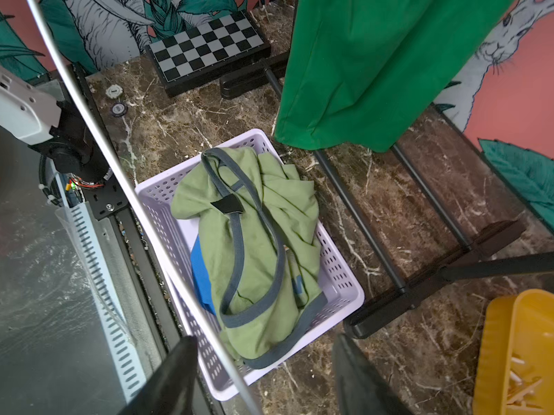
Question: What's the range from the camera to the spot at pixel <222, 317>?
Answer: About 30.3 centimeters.

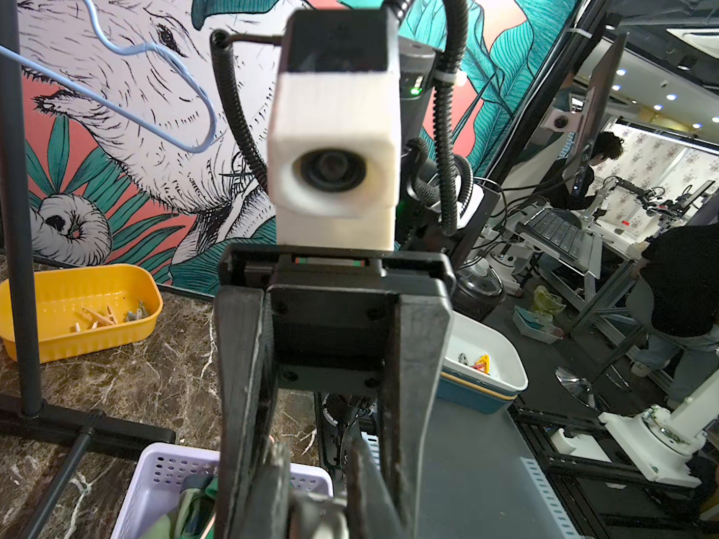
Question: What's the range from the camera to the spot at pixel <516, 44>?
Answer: About 68.2 centimeters.

